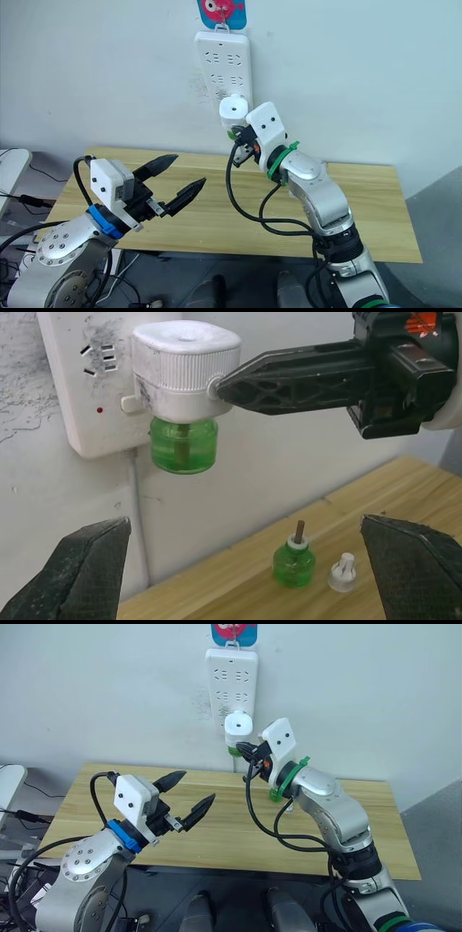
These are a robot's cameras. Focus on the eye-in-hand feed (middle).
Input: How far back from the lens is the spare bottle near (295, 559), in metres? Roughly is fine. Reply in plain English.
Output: Relative to the camera, the spare bottle near (295, 559) sits at a depth of 0.37 metres.
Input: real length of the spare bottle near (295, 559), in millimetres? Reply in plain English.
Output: A ruler laid along the spare bottle near (295, 559) would read about 60 millimetres.
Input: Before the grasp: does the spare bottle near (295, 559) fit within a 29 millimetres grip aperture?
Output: no
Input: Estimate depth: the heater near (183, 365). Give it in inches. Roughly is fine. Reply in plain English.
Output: The heater near (183, 365) appears at a camera distance of 7 inches.
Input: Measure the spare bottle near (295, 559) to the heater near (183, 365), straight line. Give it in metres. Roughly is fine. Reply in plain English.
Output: The vector from the spare bottle near (295, 559) to the heater near (183, 365) has a length of 0.25 metres.
